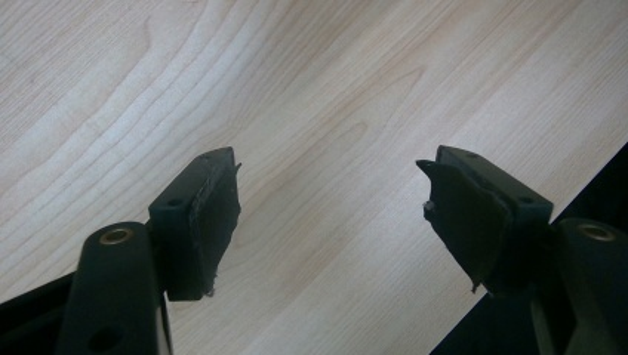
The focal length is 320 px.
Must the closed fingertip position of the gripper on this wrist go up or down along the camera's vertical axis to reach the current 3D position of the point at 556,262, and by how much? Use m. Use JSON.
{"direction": "down", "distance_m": 0.022}

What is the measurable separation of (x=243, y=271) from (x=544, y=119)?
0.206 metres

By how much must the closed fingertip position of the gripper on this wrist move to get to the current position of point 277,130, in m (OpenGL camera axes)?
(-0.026, 0.023, -0.082)

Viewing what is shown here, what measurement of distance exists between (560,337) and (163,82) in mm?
202

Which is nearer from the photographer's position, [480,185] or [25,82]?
[480,185]

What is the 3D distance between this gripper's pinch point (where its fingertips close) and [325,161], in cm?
8.3

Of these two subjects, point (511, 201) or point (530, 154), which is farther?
point (530, 154)

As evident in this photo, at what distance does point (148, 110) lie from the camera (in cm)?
18.5

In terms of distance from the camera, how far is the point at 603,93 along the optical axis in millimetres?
201

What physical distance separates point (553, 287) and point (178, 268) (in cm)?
8.3

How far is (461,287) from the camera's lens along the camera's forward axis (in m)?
0.195

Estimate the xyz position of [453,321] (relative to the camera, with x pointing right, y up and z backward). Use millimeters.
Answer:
(85, -88, -195)

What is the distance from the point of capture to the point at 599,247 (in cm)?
6.4

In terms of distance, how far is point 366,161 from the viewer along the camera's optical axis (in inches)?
7.57

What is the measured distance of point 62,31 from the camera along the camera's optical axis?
0.182 metres

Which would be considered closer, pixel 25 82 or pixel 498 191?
pixel 498 191

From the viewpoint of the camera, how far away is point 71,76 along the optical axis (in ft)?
0.598

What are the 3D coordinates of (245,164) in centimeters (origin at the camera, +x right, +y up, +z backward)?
(-4.0, 0.8, -18.8)

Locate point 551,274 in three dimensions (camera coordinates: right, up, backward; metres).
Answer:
(0.050, -0.021, -0.068)

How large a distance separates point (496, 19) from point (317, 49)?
0.371 feet

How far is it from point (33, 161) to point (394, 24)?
0.737 ft

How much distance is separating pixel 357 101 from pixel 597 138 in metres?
0.154

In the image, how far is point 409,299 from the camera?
19.3 cm

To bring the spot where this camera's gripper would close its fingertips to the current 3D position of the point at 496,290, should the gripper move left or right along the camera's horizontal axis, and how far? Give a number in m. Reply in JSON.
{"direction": "right", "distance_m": 0.040}

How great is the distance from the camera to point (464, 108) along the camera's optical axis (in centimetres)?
19.6
